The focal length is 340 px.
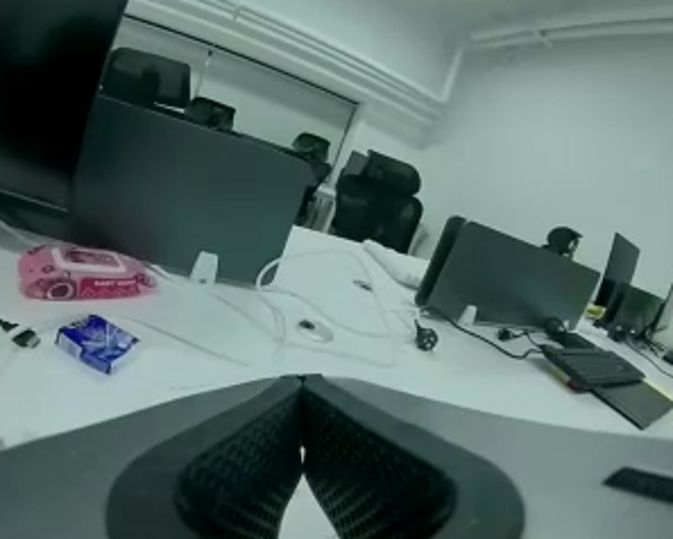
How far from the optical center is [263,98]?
3.31 meters

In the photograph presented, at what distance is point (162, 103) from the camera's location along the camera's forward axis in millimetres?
1004

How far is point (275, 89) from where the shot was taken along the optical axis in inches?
130.72

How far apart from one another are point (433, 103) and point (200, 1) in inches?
102.75

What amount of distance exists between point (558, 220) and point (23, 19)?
3.13 meters

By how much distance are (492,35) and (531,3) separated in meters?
0.52

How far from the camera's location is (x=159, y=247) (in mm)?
508

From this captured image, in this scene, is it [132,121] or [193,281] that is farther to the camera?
[193,281]

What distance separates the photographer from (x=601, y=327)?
54.60 inches

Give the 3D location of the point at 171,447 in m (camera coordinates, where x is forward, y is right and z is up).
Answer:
(0.064, -0.033, -0.038)

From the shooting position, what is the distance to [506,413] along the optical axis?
52.6cm

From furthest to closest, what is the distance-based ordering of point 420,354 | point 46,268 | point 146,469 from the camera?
1. point 420,354
2. point 46,268
3. point 146,469

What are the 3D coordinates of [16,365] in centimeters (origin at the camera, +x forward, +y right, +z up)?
(24.1, -29.2, -10.4)

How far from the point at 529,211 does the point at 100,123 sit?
3089 mm

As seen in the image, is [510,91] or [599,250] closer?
[599,250]

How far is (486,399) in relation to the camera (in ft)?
1.80

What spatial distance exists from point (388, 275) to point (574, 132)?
252.0 centimetres

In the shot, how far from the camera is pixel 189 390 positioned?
0.33m

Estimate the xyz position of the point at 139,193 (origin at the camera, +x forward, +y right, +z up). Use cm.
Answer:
(45.8, -30.0, 11.0)

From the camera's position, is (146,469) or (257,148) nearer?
(146,469)

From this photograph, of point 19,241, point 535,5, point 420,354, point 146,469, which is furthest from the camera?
point 535,5

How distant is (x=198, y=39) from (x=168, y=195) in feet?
11.10

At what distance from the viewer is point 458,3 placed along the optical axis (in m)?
2.91
